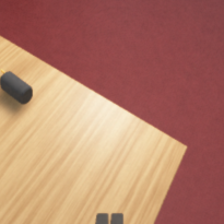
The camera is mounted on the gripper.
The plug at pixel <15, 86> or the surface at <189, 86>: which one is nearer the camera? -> The plug at pixel <15, 86>
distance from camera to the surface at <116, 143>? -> 0.441 metres
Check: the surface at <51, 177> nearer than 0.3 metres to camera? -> No
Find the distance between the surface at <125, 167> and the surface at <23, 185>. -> 0.153 metres
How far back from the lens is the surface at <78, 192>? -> 0.390 metres
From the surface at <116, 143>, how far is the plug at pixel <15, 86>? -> 0.179 metres
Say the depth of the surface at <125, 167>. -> 0.423 metres
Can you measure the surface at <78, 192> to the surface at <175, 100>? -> 1.178 metres
